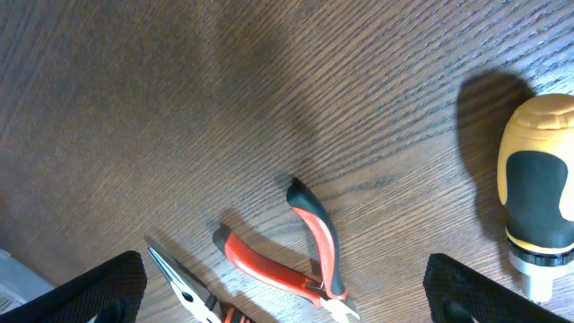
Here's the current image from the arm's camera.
Answer farther or closer: relative to the camera, which way must the screwdriver at (534,183) move to reach the pliers at (326,294)? -> farther
To align with the stationary gripper, must the screwdriver at (534,183) move right? Yes or no? -> No.
For the screwdriver at (534,183), the stationary target, which direction must the pliers at (326,294) be moved horizontally in the image? -> right
Looking at the picture, is the pliers at (326,294) down or up from the screwdriver at (534,183)? Just say which. -> down
